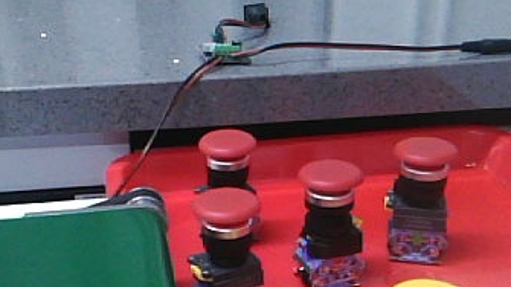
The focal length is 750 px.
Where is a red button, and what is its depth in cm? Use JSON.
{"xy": [220, 206], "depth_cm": 40.6}
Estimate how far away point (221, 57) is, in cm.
58.2
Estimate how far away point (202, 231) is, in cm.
41.4
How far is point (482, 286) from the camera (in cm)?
46.7
